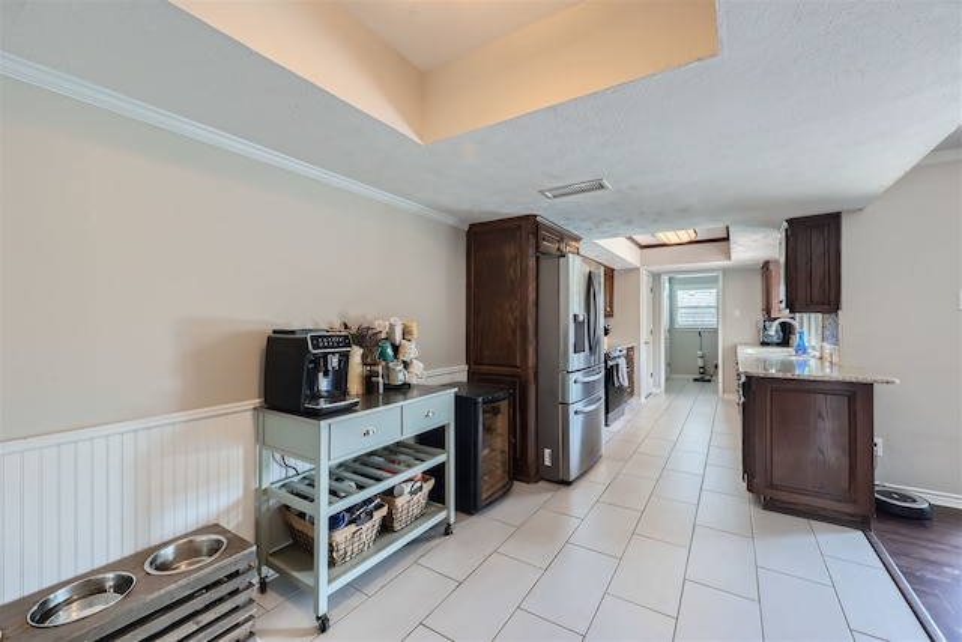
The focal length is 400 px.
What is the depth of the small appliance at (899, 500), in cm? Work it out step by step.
Endpoints: (875, 498), (931, 509)
Physical size ≈ 38.3 cm
Size in the image = √((931 - 875)² + (509 - 498)²) = 57 px
Distance from the camera = focal length × physical size / size in the image = 400 × 38.3 / 57 = 268.8 cm
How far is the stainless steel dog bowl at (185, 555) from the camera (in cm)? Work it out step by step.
Endpoints: (143, 567), (227, 541)
Physical size ≈ 35.3 cm
Size in the image = √((227 - 143)² + (567 - 541)²) = 88 px
Distance from the camera = focal length × physical size / size in the image = 400 × 35.3 / 88 = 160.5 cm
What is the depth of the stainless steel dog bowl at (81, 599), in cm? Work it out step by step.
Endpoints: (27, 622), (135, 576)
Physical size ≈ 39.4 cm
Size in the image = √((135 - 27)² + (622 - 576)²) = 117 px
Distance from the camera = focal length × physical size / size in the image = 400 × 39.4 / 117 = 134.7 cm
